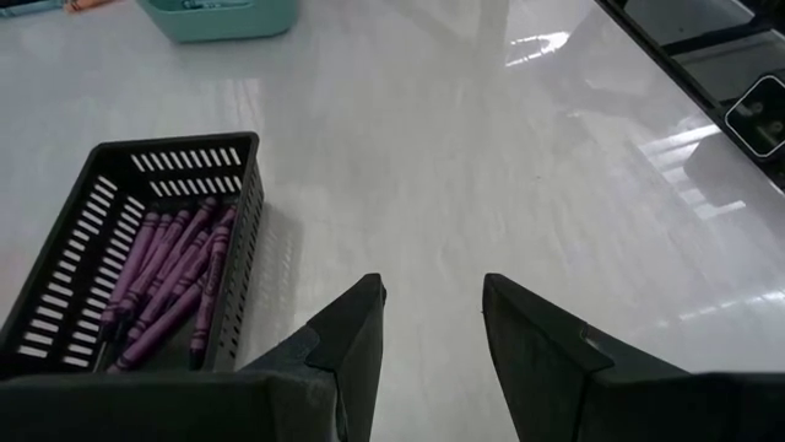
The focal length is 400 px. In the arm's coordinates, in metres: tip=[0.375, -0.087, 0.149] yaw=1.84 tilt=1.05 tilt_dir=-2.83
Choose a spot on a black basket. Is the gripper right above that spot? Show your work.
Black basket: at (85, 246)
Spot straight below the gripper: (434, 425)
Error right in the picture ≈ -0.212 m
Error up in the picture ≈ 0.092 m
Picture right, in the arm's axes = (cos(yaw), sin(yaw)) = (cos(1.84), sin(1.84)) = (-0.266, 0.964)
Picture up, in the arm's axes = (-sin(yaw), cos(yaw)) = (-0.964, -0.266)
Move = error right × picture right + error up × picture up = -0.212 × (-0.266, 0.964) + 0.092 × (-0.964, -0.266) = (-0.032, -0.229) m
Target = tip + move = (0.375, -0.087) + (-0.032, -0.229) = (0.343, -0.316) m
Distance to move = √((-0.032)² + (-0.229)²) = 0.231 m
Lined up (within 0.02 m)? 0.231 ≥ 0.02, so no
